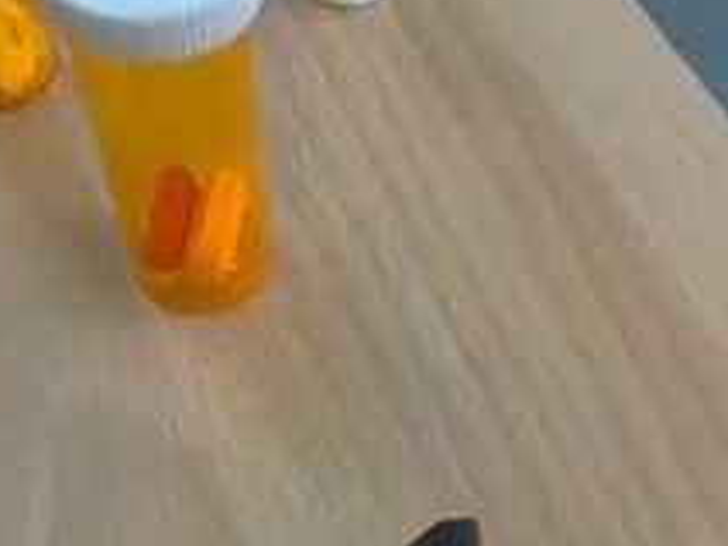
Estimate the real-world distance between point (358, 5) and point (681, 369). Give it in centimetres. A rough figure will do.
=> 10cm.
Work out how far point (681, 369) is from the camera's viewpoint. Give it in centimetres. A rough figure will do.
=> 18cm.
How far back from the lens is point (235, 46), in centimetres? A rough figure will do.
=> 15cm.
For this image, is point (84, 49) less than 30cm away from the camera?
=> Yes.
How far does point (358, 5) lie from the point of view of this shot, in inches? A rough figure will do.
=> 9in.
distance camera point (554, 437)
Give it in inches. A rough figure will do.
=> 7in.
